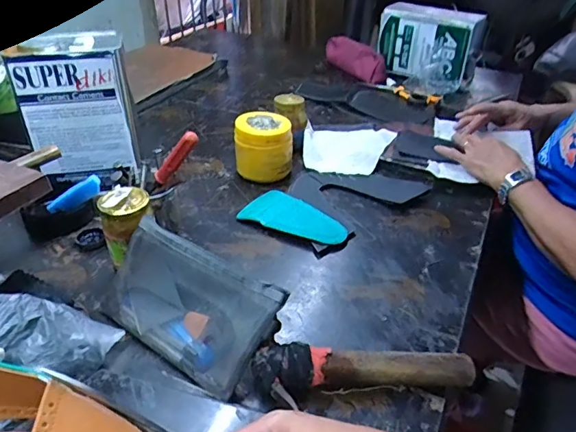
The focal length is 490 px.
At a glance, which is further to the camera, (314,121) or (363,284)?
(314,121)

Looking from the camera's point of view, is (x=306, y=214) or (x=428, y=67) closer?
(x=306, y=214)

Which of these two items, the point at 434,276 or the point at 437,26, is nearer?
the point at 434,276

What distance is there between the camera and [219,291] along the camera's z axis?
541mm

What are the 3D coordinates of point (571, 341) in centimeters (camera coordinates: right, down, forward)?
(42.8, 19.0, 73.3)

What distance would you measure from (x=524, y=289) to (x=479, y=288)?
0.069 metres

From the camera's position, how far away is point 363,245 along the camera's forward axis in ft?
2.251

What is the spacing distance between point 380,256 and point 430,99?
2.052 ft

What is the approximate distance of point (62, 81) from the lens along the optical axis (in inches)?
27.46

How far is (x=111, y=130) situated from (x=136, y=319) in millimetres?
337

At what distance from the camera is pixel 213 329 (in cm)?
51.2

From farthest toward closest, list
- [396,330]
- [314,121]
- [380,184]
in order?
[314,121], [380,184], [396,330]

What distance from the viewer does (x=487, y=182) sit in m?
0.779

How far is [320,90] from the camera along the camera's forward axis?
1219 mm

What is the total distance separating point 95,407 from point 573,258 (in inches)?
23.41

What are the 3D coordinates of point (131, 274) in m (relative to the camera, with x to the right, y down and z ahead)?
(-0.184, 0.069, 0.570)

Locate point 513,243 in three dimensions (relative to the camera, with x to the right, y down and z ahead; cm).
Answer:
(36.1, 4.5, 77.9)

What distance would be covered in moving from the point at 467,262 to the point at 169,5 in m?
2.393

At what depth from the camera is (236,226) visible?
0.731 m

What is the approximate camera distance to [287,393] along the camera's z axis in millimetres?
455

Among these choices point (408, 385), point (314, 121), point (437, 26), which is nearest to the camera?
point (408, 385)

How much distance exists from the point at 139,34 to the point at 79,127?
4.922ft

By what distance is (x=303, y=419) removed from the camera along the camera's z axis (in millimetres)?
321
